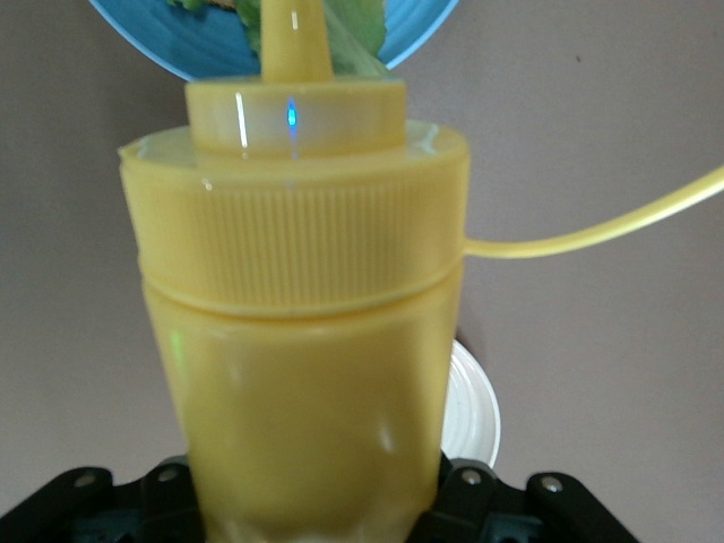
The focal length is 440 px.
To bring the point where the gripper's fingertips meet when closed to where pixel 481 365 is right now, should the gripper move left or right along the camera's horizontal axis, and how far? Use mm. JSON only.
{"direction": "right", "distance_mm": 90}

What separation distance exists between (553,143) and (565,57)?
0.044m

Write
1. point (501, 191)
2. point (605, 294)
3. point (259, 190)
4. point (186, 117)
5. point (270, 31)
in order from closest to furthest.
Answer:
point (259, 190), point (270, 31), point (186, 117), point (501, 191), point (605, 294)

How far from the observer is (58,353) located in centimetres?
27.8

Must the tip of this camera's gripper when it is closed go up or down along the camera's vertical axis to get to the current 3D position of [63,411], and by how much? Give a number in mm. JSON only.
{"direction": "down", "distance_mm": 34}

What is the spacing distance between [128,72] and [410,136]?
0.489 feet

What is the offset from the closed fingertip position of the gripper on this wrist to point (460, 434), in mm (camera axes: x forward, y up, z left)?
(140, -53, -78)

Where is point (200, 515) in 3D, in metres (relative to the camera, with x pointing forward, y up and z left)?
(0.091, -0.051, 0.035)

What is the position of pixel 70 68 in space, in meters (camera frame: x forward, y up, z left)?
(0.222, 0.105, 0.151)

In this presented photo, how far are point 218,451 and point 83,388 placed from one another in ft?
0.862

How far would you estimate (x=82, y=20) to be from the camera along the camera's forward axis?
0.215m

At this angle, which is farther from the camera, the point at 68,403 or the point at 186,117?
the point at 68,403

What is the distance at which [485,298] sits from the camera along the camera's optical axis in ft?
0.914

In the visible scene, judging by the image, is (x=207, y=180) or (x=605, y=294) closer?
(x=207, y=180)

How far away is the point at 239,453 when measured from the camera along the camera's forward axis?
0.081m

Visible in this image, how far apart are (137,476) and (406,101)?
31.7 centimetres

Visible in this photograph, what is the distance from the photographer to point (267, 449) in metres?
0.079

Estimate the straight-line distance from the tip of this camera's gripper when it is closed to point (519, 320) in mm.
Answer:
168

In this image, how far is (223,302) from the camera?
6.7cm

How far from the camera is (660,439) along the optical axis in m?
0.329

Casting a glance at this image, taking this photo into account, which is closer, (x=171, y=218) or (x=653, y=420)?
(x=171, y=218)

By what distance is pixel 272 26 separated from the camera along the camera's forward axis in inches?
3.53

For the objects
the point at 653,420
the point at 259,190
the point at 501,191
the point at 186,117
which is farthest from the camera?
the point at 653,420

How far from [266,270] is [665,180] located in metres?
0.281

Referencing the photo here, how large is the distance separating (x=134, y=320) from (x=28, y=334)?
0.067m

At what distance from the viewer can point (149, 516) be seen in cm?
9.2

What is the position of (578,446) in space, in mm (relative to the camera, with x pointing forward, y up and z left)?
(326, -130, -161)
